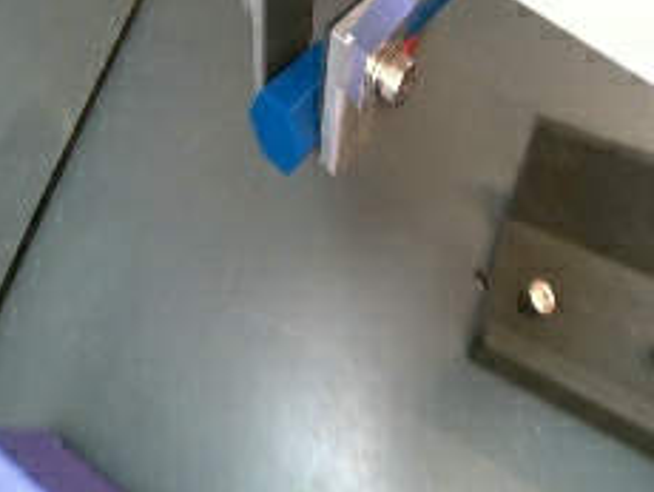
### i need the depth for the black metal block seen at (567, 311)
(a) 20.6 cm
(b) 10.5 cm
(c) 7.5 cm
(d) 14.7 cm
(a) 20.6 cm

